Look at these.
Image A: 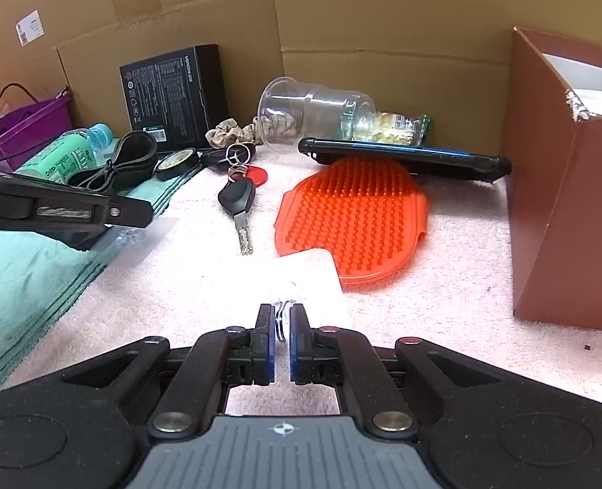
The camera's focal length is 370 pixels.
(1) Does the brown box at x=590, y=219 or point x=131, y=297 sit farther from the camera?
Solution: It would be point x=131, y=297.
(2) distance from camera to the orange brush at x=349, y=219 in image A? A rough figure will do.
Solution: The camera is 8 in from the orange brush at x=349, y=219 in image A.
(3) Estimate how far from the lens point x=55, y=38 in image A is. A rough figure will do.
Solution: Roughly 14 in from the viewpoint.
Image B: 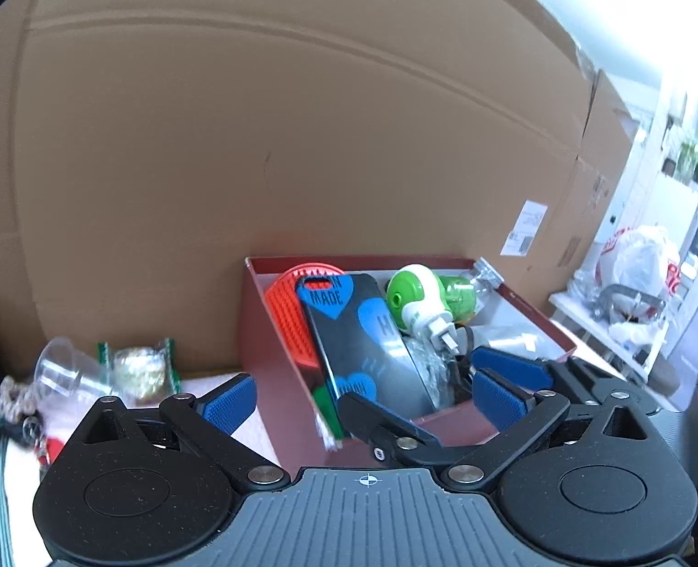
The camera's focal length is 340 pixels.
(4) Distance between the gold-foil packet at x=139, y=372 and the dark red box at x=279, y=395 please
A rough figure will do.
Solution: Around 5 in.
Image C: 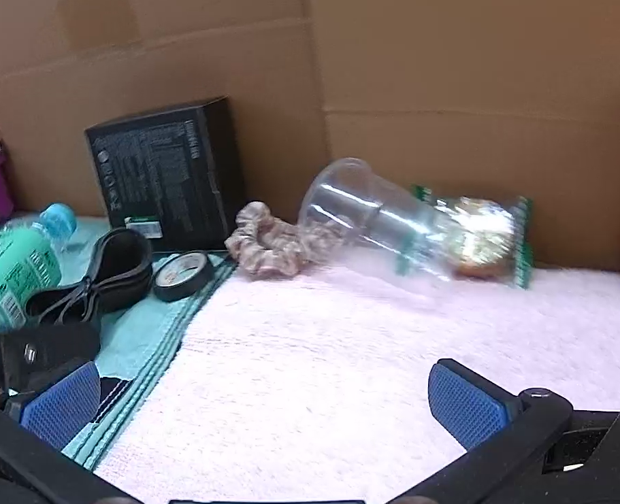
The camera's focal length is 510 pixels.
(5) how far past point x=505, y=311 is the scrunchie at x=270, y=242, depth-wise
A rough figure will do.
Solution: I'd say 2 in.
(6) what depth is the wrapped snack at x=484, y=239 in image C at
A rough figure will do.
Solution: I'd estimate 10 in.
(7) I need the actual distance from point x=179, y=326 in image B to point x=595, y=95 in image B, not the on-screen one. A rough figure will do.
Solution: Close to 25 in.
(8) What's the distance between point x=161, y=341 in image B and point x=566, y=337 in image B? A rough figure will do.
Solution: Close to 15 in.
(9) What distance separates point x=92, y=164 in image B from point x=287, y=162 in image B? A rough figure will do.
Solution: ~6 in
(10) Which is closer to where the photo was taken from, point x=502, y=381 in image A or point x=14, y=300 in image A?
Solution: Looks like point x=502, y=381 in image A.
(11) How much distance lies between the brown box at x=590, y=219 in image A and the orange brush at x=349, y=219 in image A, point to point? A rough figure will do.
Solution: ~5 in
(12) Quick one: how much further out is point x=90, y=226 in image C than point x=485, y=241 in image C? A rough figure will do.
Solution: Estimated 6 in.
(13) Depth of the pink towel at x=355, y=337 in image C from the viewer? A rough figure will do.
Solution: Around 10 in.
